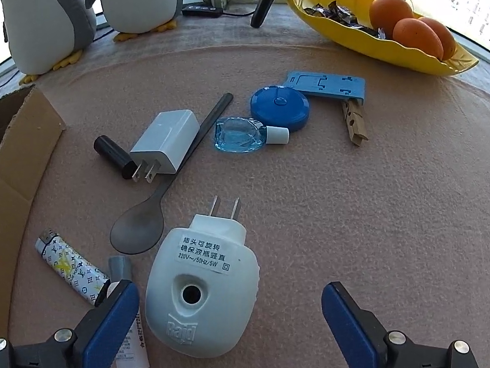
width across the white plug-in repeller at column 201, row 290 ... 5cm
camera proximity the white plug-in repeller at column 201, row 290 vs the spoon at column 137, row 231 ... the white plug-in repeller
